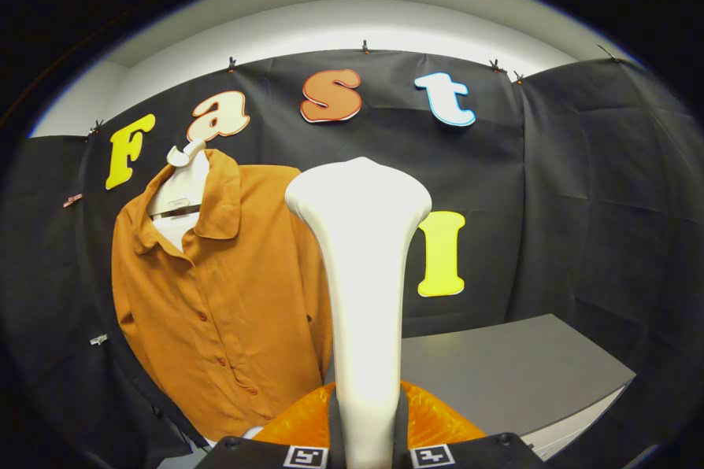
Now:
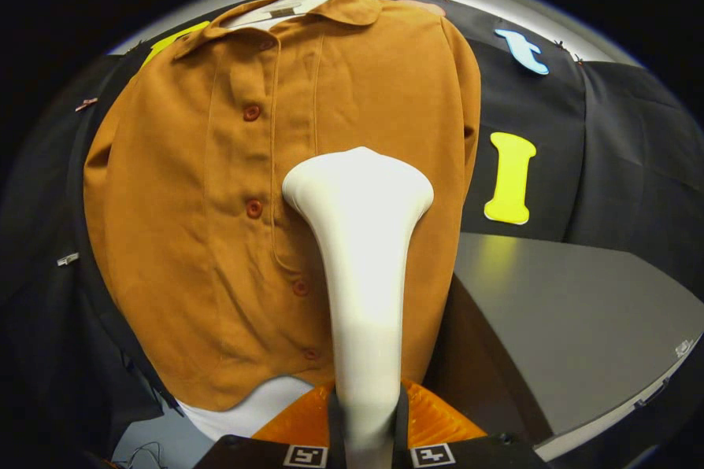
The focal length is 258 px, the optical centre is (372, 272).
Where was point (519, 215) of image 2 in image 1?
[453, 286]
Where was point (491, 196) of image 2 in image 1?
[423, 277]
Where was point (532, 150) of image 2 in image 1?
[461, 221]
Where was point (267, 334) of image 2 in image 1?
[243, 413]
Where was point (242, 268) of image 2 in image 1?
[224, 385]
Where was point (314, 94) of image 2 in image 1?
[225, 307]
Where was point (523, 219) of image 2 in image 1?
[458, 289]
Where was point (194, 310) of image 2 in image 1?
[206, 401]
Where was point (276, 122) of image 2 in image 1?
[214, 323]
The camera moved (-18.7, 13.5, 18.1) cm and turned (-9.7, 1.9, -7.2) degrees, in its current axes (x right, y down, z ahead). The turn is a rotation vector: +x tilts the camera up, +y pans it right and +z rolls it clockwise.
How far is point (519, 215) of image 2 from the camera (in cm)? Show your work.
Same point in image 1: (453, 286)
Lens distortion: too large to triangulate
Estimated depth ≈ 67.1 cm
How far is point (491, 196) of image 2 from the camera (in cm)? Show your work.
Same point in image 1: (423, 277)
Lens distortion: too large to triangulate
Estimated depth ≈ 63.6 cm
